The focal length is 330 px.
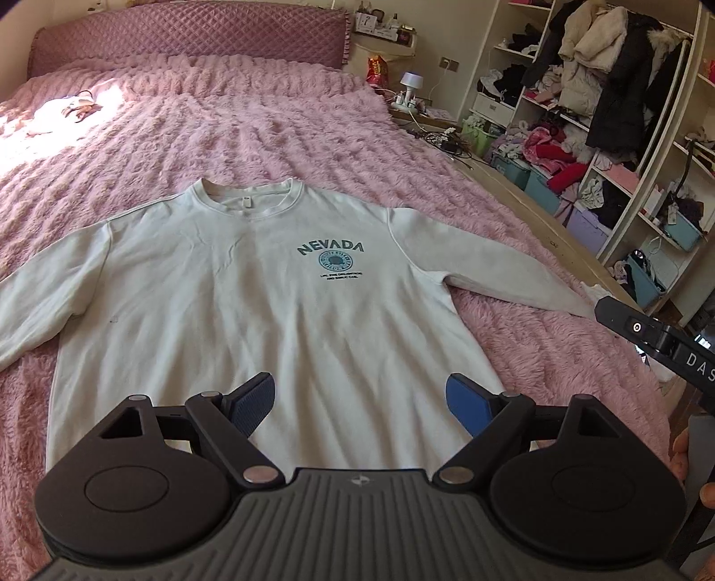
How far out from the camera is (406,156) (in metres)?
0.893

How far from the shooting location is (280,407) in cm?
28.2

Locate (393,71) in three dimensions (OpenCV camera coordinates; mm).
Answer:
(216, -1384, 1695)

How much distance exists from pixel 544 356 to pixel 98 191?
78.6cm

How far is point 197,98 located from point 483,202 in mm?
1199

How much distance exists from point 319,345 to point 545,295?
37.8cm

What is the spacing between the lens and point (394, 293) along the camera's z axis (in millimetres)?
431

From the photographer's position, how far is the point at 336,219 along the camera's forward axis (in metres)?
0.533

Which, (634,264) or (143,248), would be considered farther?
(634,264)

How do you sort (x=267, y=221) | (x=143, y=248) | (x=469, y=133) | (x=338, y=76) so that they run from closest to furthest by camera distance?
(x=143, y=248) < (x=267, y=221) < (x=338, y=76) < (x=469, y=133)

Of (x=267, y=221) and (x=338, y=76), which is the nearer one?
(x=267, y=221)

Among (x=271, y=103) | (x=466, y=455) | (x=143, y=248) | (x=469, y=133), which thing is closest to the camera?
(x=466, y=455)

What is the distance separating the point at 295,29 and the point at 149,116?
1111mm

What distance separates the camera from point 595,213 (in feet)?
5.036

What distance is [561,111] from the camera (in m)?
1.602

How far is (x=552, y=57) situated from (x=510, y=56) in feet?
1.694

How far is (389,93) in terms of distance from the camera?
58.52 inches

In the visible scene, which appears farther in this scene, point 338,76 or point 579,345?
point 338,76

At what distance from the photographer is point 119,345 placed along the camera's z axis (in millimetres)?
278

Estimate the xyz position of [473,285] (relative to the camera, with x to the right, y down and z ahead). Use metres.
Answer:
(0.160, -0.018, 0.446)

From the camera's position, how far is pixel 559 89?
1.564 metres

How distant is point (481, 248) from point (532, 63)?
7.226 feet

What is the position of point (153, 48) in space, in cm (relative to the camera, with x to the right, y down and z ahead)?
(-110.6, -134.8, 115.0)
